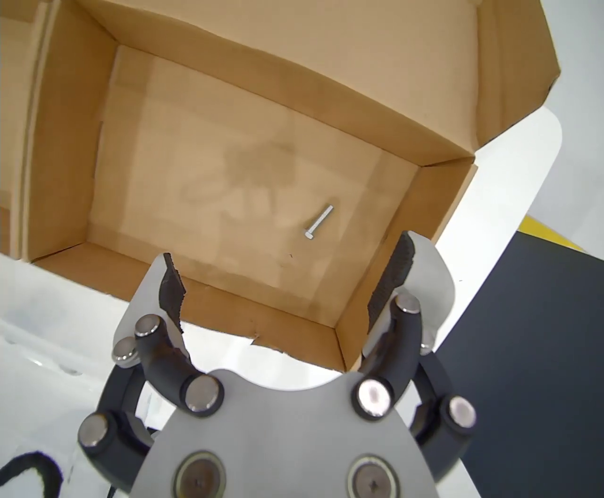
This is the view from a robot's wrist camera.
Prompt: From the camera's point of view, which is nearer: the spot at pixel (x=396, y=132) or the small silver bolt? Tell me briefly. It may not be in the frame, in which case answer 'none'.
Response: The spot at pixel (x=396, y=132) is nearer the lens.

